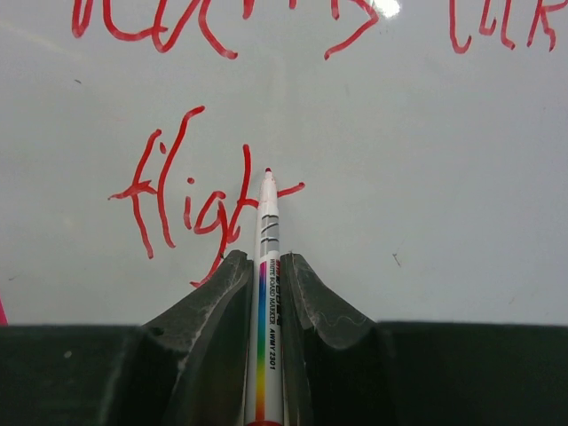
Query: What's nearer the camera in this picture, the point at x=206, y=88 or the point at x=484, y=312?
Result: The point at x=206, y=88
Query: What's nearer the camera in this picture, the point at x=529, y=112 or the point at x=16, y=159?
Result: The point at x=16, y=159
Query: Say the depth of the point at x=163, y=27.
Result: 17 cm
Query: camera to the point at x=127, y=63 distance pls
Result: 18 cm
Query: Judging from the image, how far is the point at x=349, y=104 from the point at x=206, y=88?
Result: 7 cm
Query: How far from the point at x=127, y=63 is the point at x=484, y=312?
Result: 26 cm
